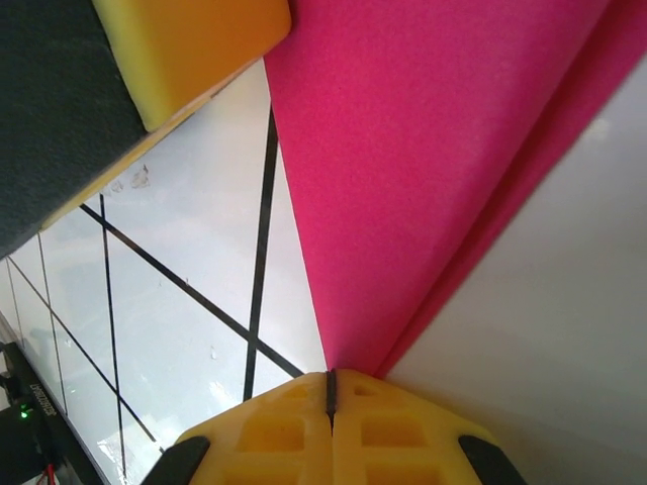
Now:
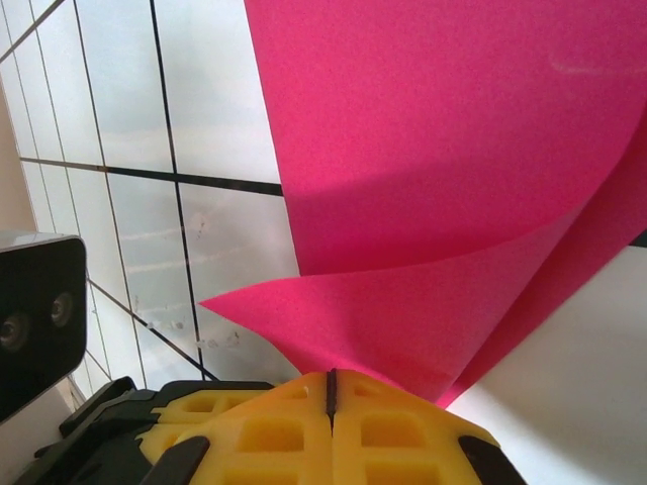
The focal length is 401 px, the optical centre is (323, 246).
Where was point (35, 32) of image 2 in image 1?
out of view
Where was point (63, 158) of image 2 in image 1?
out of view
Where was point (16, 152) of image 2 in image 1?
out of view
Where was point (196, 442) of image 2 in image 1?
on the gripper
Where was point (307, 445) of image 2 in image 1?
on the gripper
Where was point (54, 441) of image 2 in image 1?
out of view
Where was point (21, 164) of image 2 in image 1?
out of view
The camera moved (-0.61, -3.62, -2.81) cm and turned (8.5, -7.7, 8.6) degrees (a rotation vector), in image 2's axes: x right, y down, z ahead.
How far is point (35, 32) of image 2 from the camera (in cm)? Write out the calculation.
Match in image 1: out of view, so can't triangulate
Estimated depth: about 29.5 cm
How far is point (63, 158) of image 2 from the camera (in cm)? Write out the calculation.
Match in image 1: out of view, so can't triangulate
Estimated depth: about 32.0 cm
